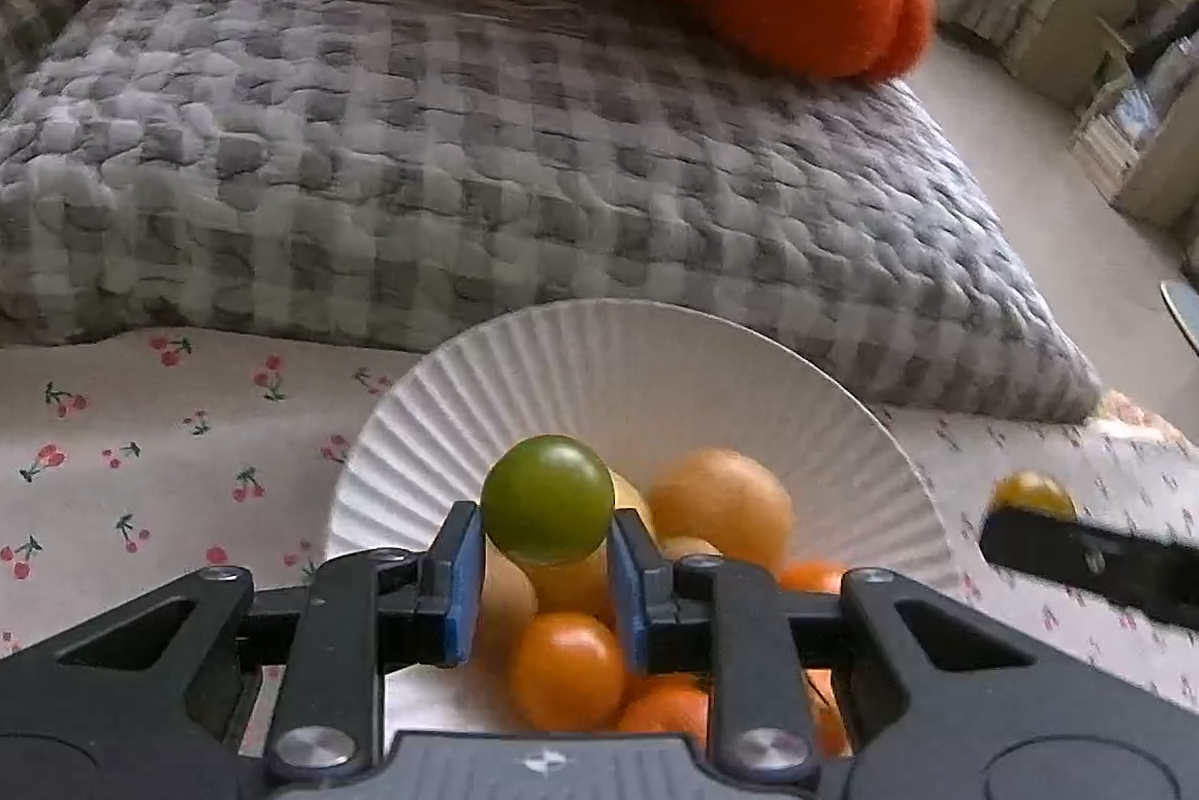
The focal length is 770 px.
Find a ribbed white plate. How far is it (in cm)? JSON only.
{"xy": [649, 383], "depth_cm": 27.9}
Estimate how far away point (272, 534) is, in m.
0.238
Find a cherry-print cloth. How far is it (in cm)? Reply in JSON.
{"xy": [25, 490], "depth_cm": 21.9}
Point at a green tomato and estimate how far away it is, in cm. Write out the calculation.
Location: (546, 496)
Edges: (480, 499), (613, 499)
Span in the image = 613 − 480 = 133 px
Real span ≈ 2.6 cm
Distance from the camera = focal length × real span ÷ span in the image = 770 × 2.6 ÷ 133 = 15.1 cm
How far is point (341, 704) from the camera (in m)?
0.066
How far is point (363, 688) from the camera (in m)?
0.069
